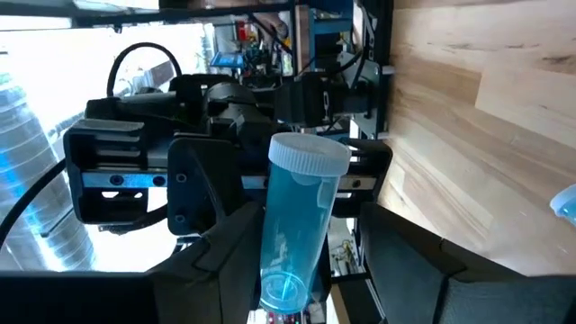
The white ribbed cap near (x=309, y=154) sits 3.1 centimeters from the gripper's fingertips.
